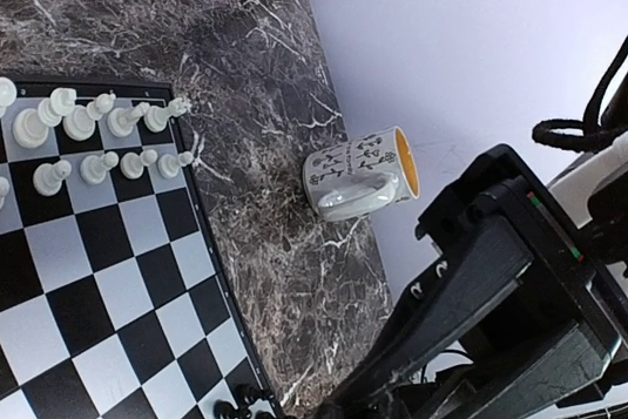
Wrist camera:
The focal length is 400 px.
What width must the gripper clear to close on the cream mug (centimetres)?
8.5 centimetres
Depth estimate for the cream mug, please. In centimetres, please.
44.0 centimetres
Estimate the camera's range to the black pawn at (225, 413). In centimetres, please.
22.4 centimetres
What distance is the board from the camera at (centimetres)?
17.7 centimetres
